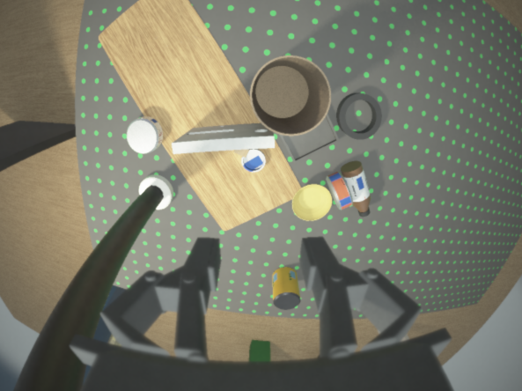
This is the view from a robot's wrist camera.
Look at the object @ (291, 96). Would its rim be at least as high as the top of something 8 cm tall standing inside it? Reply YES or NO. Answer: YES.
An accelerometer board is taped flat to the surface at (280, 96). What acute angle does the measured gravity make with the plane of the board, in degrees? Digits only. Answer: 90
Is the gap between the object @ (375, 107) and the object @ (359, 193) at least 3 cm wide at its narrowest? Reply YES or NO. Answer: YES.
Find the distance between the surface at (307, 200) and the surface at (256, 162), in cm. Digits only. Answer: 16
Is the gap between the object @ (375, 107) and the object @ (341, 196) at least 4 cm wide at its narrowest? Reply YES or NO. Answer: YES.
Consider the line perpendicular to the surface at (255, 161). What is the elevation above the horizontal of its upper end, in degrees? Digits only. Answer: 90
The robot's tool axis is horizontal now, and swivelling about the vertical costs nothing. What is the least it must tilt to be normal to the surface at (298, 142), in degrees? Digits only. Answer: 90
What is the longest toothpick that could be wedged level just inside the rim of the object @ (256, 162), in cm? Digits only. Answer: 5
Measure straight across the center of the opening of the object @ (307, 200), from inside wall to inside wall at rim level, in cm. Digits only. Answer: 9
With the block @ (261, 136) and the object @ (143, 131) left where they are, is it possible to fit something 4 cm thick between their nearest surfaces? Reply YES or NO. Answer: YES.
